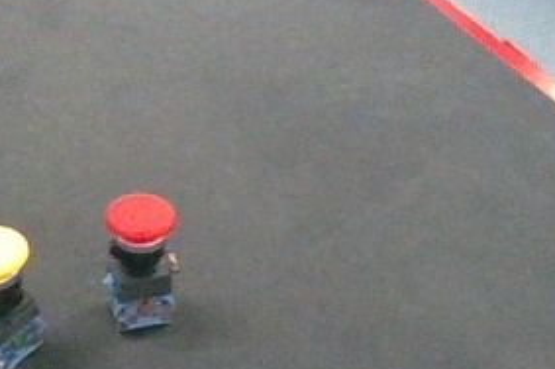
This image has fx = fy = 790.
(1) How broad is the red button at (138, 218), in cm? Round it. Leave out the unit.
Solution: 4
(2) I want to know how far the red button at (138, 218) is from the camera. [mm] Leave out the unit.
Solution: 432
